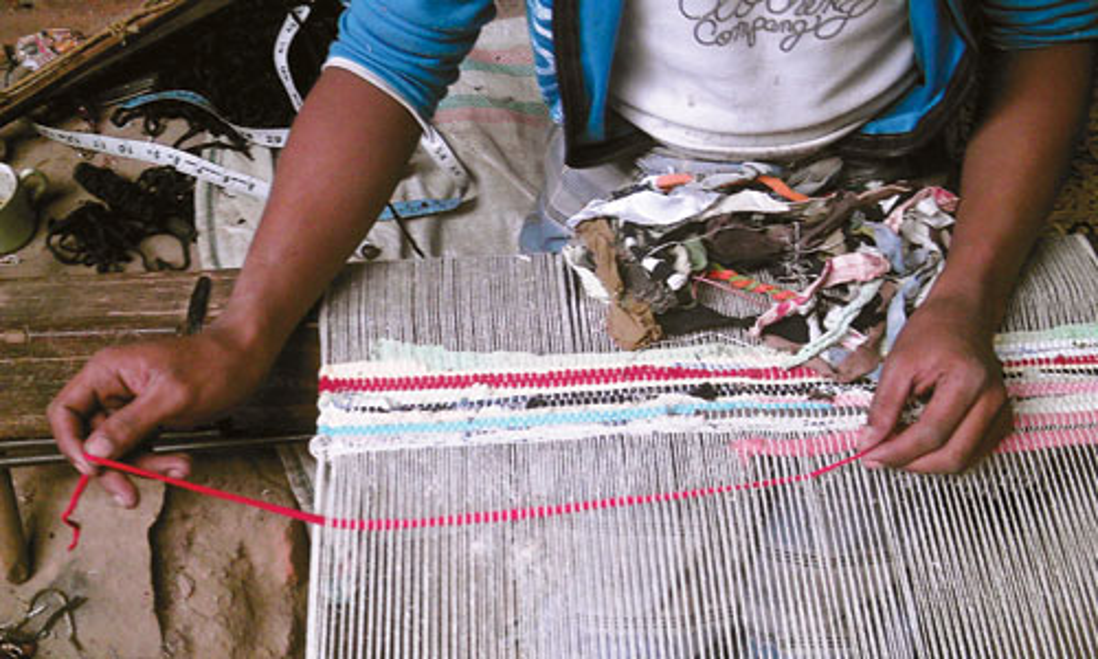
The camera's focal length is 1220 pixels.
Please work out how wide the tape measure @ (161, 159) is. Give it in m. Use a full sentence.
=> To grasp the tape measure @ (161, 159), the gripper must open about 0.02 m.
